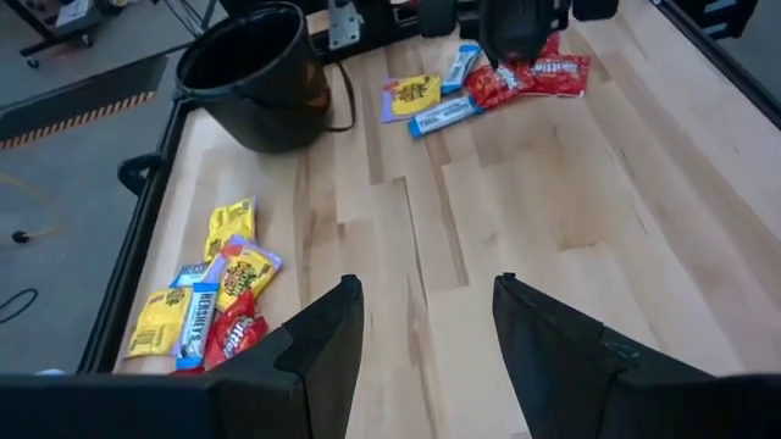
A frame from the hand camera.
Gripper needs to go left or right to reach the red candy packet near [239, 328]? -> left
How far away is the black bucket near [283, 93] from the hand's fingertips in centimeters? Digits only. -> 41.8
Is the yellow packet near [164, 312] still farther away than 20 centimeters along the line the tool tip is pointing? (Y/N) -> Y
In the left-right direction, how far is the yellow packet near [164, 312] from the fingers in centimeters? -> left: 27.3
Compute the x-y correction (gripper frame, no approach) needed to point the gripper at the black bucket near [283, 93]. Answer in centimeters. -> left: 14.1, up: 4.1
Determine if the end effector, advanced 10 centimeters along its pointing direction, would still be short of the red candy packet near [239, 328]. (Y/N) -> Y
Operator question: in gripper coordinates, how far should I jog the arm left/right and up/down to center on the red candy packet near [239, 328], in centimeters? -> left: 16.8, down: 18.2
